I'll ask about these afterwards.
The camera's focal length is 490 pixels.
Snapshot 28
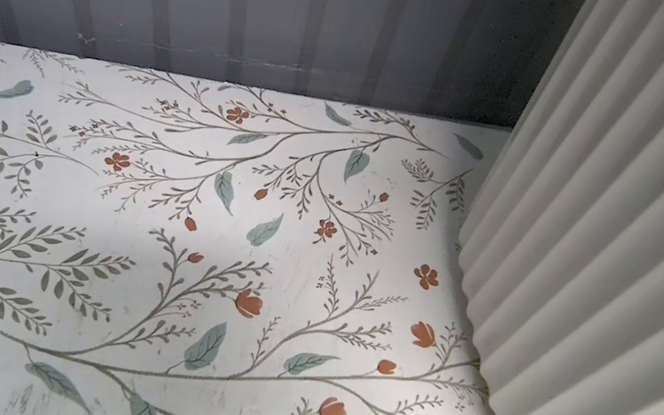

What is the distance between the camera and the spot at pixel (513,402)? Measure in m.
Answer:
About 0.237 m
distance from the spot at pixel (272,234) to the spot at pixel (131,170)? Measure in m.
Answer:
About 0.101 m
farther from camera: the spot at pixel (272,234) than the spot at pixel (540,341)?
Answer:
Yes
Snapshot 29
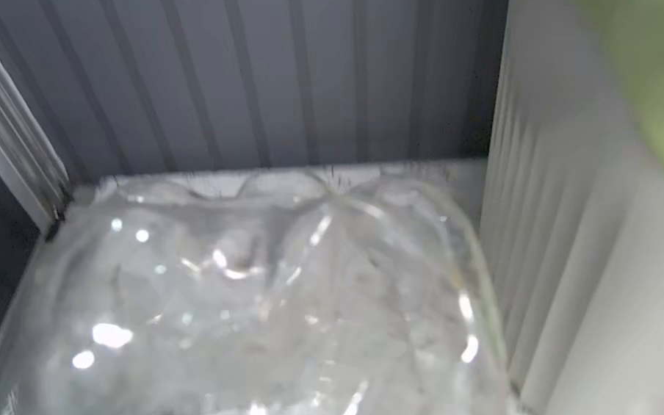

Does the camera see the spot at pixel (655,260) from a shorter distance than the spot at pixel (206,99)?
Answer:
Yes
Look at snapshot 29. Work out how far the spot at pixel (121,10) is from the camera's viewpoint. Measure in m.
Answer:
About 0.458 m
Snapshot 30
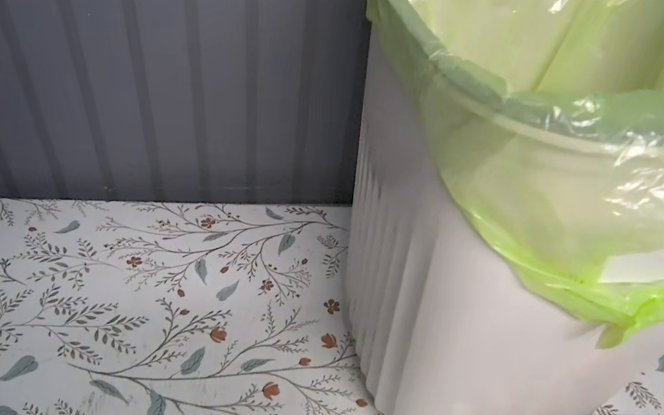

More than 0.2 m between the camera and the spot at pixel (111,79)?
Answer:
Yes
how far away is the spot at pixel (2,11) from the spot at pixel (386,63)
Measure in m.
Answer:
About 0.376 m
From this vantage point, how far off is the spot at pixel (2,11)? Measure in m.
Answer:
About 0.447 m
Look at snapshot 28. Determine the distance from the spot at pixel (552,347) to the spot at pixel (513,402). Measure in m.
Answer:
About 0.042 m
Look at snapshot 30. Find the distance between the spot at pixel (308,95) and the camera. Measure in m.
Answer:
About 0.547 m
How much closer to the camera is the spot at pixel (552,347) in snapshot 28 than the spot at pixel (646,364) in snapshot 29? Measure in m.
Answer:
0.033 m
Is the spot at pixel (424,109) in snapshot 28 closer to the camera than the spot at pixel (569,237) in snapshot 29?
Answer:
No
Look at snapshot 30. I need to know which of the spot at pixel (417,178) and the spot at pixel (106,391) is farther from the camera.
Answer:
The spot at pixel (106,391)
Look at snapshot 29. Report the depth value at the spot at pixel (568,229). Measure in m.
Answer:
About 0.237 m
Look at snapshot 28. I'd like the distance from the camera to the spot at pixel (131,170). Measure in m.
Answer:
About 0.317 m
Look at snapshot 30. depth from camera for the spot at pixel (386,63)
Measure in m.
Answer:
About 0.298 m
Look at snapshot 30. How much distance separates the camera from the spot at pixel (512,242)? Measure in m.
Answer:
About 0.232 m
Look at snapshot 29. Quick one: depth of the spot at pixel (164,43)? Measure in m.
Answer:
About 0.482 m
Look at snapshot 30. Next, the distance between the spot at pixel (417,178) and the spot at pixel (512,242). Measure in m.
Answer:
About 0.057 m
